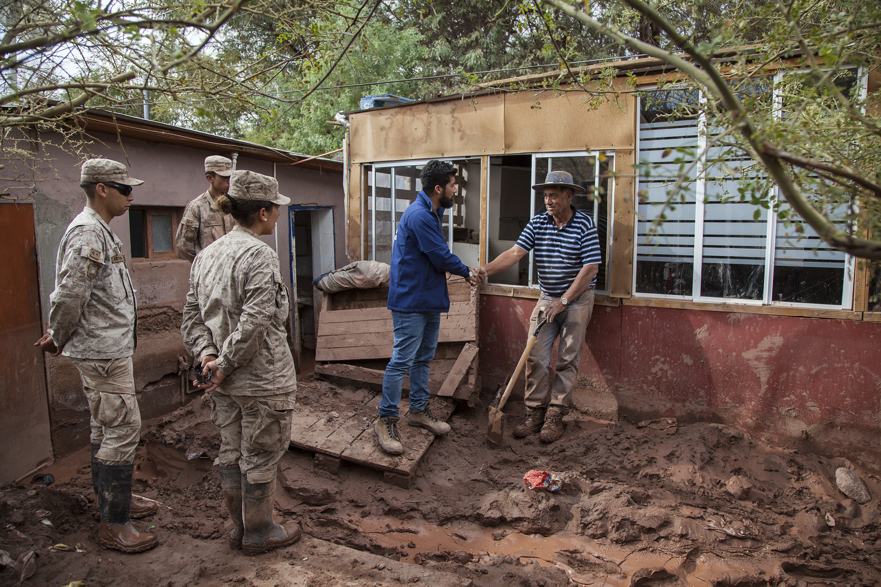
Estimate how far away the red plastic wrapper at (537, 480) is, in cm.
414.5
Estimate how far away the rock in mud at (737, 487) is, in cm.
420.3
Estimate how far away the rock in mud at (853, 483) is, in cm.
423.0
